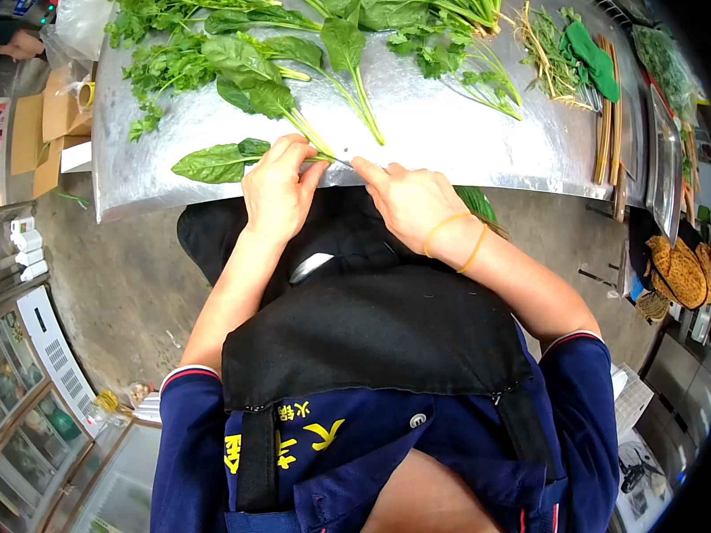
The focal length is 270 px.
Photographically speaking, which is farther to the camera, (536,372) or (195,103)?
(195,103)

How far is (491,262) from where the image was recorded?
0.23 meters

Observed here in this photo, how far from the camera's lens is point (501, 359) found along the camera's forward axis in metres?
0.17

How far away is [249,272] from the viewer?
0.28 metres

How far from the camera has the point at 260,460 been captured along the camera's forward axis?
0.12 metres

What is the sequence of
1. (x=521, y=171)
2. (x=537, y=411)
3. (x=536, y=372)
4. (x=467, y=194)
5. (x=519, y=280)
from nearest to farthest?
(x=537, y=411) → (x=536, y=372) → (x=519, y=280) → (x=521, y=171) → (x=467, y=194)

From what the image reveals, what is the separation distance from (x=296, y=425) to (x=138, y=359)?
1.70 metres

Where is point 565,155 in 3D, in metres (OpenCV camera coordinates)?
(0.363, -0.184, 0.331)

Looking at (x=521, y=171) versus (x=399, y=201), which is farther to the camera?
(x=521, y=171)

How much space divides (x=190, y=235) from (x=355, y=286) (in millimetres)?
436

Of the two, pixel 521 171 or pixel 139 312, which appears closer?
pixel 521 171

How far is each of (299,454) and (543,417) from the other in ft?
0.53

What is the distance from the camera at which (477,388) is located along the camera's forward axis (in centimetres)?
15.3

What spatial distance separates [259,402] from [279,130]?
0.30 meters

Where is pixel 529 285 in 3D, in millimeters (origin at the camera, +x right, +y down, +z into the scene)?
(175, 18, 233)

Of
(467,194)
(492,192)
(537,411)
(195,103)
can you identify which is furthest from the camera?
(492,192)

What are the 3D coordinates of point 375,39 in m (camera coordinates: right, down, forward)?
(0.038, -0.308, 0.277)

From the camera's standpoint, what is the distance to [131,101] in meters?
0.26

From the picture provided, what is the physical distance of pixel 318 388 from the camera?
6.00 inches

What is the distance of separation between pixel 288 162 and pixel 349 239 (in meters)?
0.15

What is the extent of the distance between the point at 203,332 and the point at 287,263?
0.15 meters

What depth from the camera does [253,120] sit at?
29.2 centimetres

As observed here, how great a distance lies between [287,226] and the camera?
278mm
